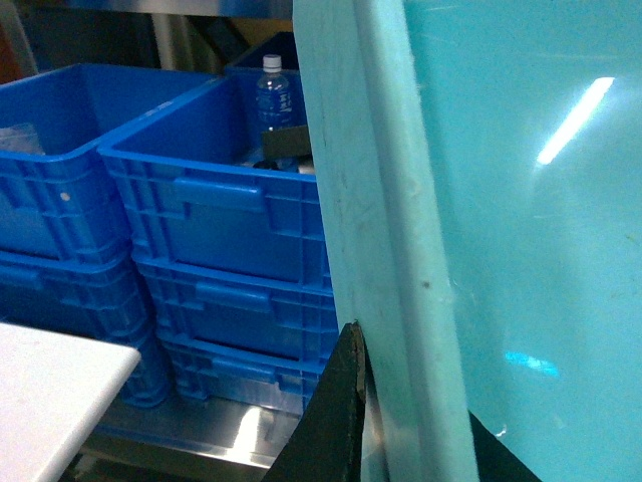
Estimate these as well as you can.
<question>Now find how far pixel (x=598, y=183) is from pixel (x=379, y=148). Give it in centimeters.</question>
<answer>12.1 cm.</answer>
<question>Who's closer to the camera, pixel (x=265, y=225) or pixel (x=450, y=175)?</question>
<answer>Pixel (x=450, y=175).</answer>
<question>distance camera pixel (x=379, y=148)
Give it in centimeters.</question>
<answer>6.3 cm.</answer>
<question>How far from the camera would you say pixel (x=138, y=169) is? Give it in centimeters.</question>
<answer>46.0 cm.</answer>
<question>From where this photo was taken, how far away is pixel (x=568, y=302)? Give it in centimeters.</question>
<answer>14.4 cm.</answer>
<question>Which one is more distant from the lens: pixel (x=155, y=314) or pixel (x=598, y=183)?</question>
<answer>Pixel (x=155, y=314).</answer>
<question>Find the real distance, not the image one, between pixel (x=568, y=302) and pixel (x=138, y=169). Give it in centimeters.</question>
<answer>45.2 cm.</answer>
